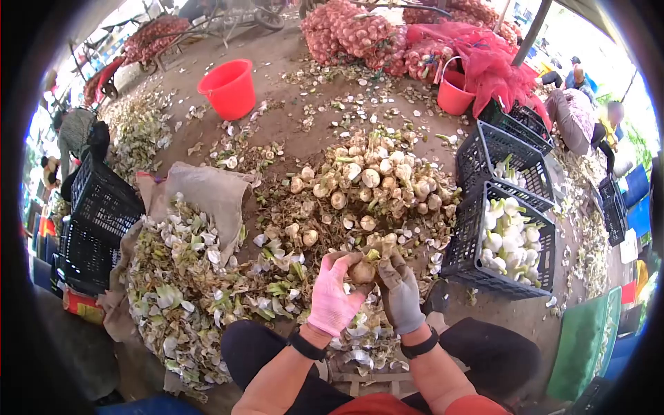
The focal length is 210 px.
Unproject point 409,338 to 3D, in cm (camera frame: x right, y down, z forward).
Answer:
(10.7, 21.9, 28.5)

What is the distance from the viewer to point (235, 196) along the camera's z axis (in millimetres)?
686

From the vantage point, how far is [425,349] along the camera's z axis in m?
0.271

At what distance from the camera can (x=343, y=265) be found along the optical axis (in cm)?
30.9

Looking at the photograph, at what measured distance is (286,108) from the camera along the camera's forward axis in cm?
102.7

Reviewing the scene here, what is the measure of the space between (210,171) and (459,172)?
1104 millimetres

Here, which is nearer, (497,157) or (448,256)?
(448,256)

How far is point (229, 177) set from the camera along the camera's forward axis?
2.463ft

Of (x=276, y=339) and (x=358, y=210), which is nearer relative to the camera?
(x=276, y=339)

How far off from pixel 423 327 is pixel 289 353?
8.42 inches

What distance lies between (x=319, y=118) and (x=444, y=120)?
684 mm

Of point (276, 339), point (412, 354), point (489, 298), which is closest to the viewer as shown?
point (412, 354)

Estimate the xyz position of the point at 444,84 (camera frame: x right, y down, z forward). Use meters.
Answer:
(0.534, -0.643, 0.912)

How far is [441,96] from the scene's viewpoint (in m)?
1.007

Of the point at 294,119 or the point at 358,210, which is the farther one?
the point at 294,119

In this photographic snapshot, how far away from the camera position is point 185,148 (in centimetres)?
92.4

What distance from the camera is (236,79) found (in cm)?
76.2

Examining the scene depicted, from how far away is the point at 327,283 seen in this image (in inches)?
11.52

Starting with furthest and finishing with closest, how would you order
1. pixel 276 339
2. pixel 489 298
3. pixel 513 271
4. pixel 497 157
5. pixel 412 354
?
1. pixel 497 157
2. pixel 489 298
3. pixel 513 271
4. pixel 276 339
5. pixel 412 354

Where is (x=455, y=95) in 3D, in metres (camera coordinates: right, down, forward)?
(0.592, -0.582, 0.911)

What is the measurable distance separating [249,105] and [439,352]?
1.248 meters

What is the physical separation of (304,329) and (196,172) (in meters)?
0.844

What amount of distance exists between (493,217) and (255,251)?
829 mm
